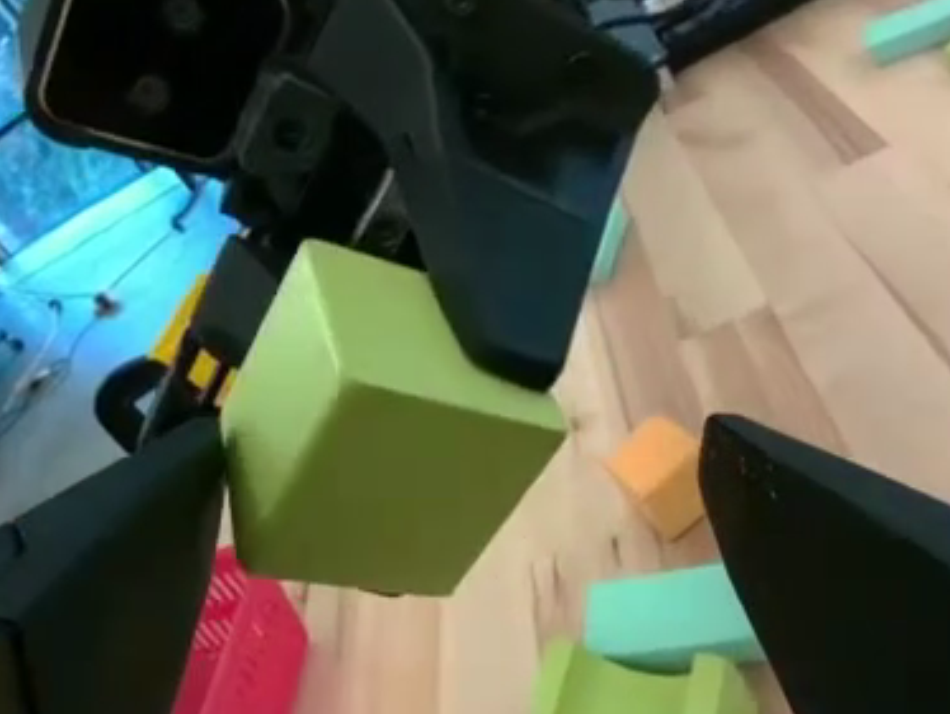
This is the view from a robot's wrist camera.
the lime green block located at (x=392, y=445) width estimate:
1.6 inches.
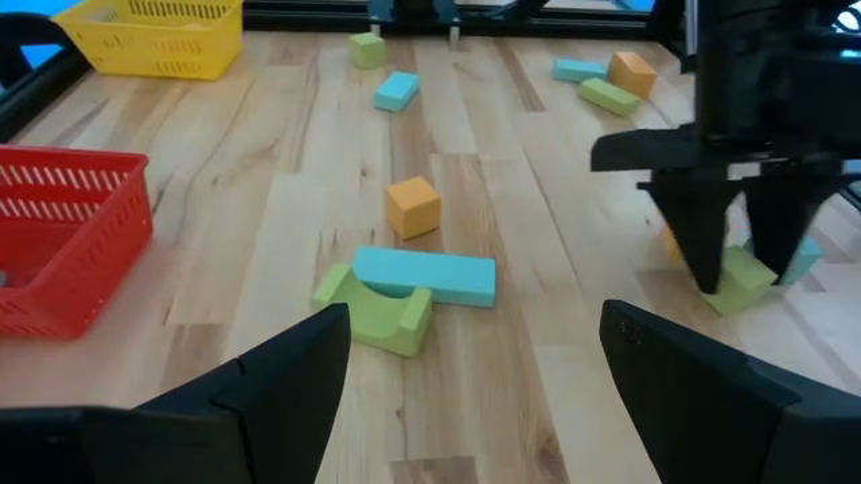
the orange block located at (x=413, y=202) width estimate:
1.6 inches.
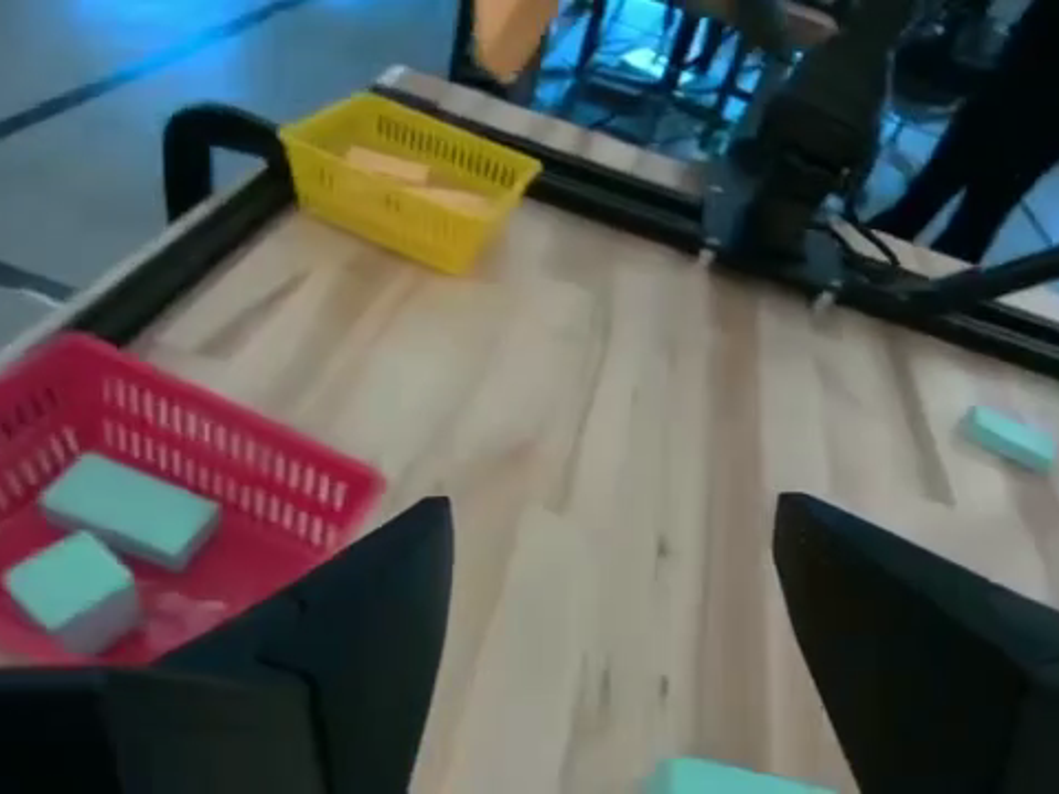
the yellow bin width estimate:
6.3 inches.
